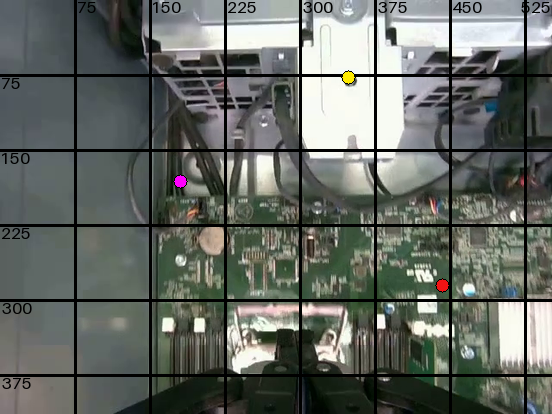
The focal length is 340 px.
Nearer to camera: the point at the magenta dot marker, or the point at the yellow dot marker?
the point at the yellow dot marker
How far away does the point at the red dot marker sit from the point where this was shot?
approx. 9.1 inches
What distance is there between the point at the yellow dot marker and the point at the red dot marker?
approx. 6.2 inches
